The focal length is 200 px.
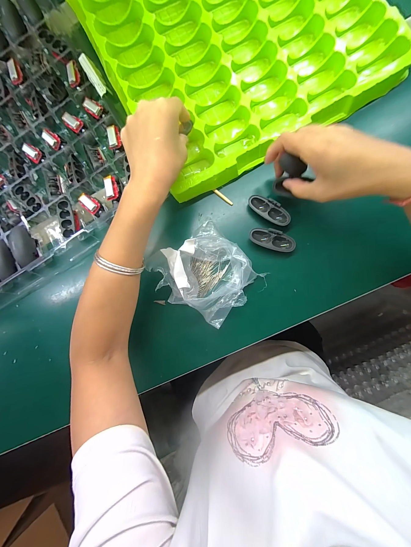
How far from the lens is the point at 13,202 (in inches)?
13.13

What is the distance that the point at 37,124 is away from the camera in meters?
0.338

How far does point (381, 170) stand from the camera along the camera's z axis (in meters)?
0.191

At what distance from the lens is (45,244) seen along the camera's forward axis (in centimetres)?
34.3

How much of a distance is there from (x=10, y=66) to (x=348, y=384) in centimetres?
123.5

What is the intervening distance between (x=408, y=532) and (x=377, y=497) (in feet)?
0.063

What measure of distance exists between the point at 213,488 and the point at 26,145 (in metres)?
0.542

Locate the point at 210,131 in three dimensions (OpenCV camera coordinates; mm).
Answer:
(8, -221, 306)

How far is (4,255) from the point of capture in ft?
1.037

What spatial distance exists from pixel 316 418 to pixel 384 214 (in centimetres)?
28.8

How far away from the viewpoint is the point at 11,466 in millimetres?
1093

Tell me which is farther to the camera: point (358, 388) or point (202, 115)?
point (358, 388)

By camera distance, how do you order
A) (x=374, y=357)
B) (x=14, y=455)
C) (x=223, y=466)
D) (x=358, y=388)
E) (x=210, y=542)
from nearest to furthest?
1. (x=210, y=542)
2. (x=223, y=466)
3. (x=358, y=388)
4. (x=374, y=357)
5. (x=14, y=455)

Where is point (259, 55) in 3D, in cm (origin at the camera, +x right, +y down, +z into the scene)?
(8.3, -33.5, 30.2)

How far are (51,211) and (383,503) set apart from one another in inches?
19.66

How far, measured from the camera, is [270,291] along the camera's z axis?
1.057 ft

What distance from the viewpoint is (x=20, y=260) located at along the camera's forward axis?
315mm

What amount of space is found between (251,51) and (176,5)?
0.128 meters

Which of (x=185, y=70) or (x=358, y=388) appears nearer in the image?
(x=185, y=70)

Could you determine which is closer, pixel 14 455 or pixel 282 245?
pixel 282 245

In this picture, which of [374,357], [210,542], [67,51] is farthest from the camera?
[374,357]

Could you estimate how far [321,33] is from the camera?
288 mm

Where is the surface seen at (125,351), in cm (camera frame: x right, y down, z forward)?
(-10.7, 10.4, 26.3)
